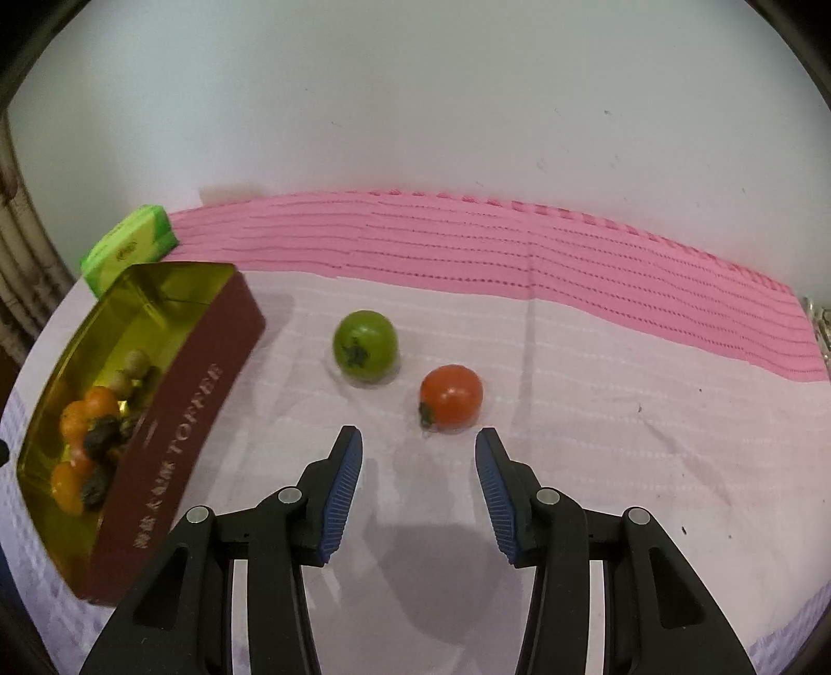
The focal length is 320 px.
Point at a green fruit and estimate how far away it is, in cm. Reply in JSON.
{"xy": [364, 343], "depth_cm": 15.9}
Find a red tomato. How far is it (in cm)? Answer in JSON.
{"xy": [451, 390], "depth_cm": 14.7}
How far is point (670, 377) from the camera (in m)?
0.172
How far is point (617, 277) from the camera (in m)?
0.231
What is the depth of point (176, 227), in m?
0.346
